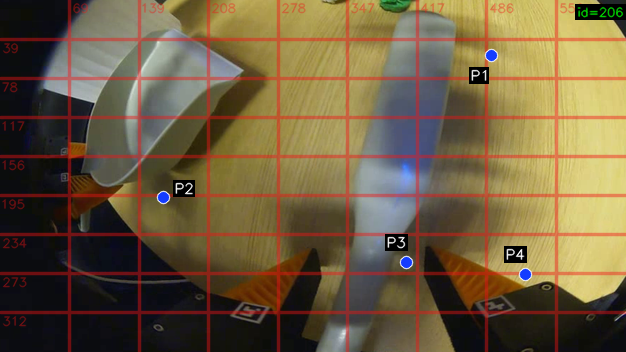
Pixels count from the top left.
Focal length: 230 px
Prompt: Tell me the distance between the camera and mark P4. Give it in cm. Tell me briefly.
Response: Close to 10.5cm.

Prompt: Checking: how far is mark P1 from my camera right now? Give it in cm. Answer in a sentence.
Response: Its depth is about 12.0cm.

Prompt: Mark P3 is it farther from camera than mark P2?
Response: no

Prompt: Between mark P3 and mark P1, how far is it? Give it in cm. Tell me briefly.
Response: Roughly 19.2cm in a straight line.

